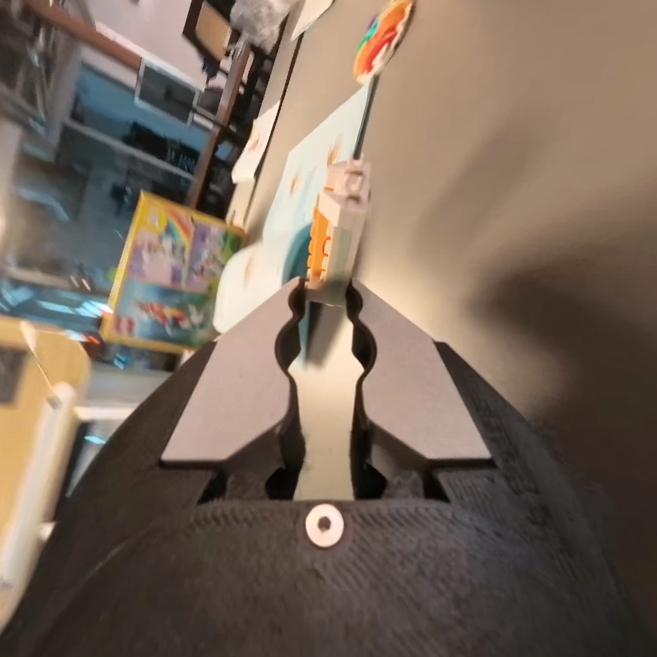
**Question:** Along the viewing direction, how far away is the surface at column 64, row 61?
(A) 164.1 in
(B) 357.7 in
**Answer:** (A)

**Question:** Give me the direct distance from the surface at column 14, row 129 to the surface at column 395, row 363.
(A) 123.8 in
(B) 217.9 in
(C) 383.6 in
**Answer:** (B)

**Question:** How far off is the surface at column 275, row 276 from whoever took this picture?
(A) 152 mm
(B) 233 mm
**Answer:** (B)

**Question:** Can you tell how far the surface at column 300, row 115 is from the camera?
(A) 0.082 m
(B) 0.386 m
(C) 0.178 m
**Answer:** (B)

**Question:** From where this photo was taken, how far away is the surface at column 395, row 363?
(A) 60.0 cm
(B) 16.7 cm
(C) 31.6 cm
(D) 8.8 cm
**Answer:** (D)

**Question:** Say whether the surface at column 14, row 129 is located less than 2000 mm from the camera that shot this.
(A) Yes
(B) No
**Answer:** (B)

